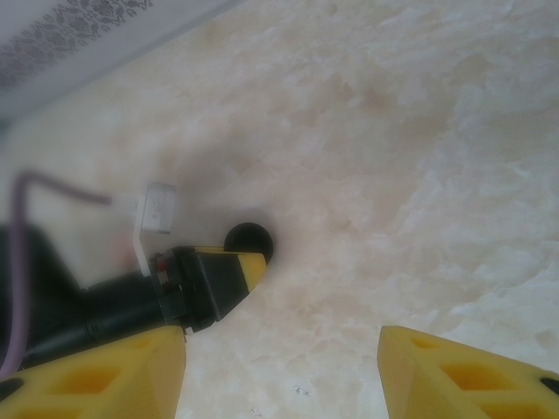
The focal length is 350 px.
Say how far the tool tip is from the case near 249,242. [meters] 0.236 m.
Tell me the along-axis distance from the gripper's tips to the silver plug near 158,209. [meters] 0.185 m.
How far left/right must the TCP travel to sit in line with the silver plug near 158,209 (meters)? Left 0.099 m.
